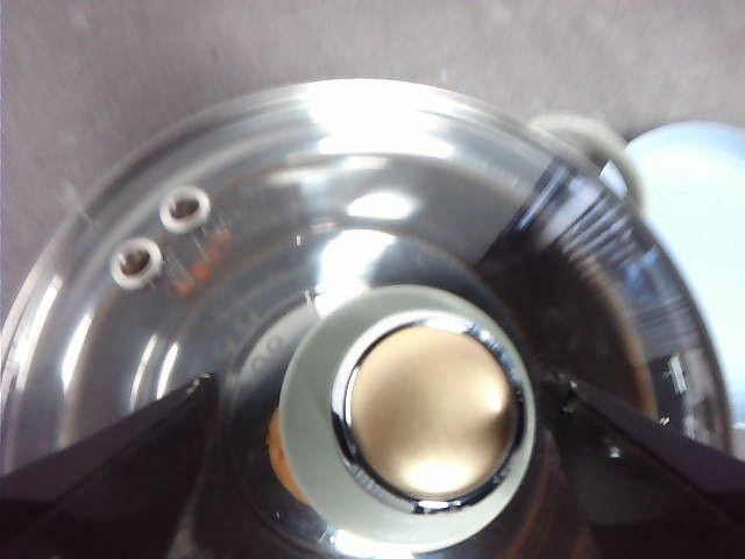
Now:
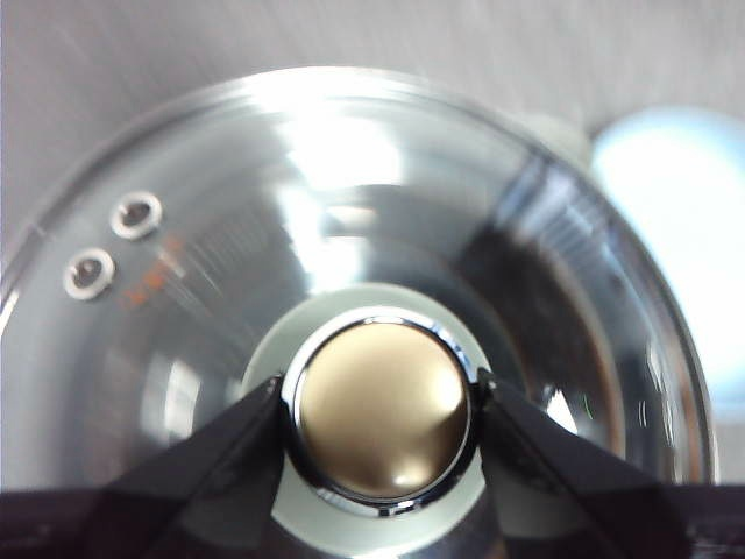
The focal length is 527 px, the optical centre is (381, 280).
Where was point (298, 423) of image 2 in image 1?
moved
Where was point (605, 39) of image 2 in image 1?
[631, 49]
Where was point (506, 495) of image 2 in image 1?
on the gripper
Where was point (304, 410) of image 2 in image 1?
moved
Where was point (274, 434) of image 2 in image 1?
on the gripper
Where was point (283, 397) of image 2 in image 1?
moved
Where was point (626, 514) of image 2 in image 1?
on the gripper
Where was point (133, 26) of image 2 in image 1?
out of view
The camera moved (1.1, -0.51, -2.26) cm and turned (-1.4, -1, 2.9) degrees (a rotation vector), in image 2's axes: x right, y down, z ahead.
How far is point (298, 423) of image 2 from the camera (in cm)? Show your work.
In image 1: it moved, so can't triangulate
Depth ≈ 11.0 cm
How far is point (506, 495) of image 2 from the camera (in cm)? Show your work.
In image 1: it moves with the camera, so can't triangulate
Depth ≈ 10.4 cm
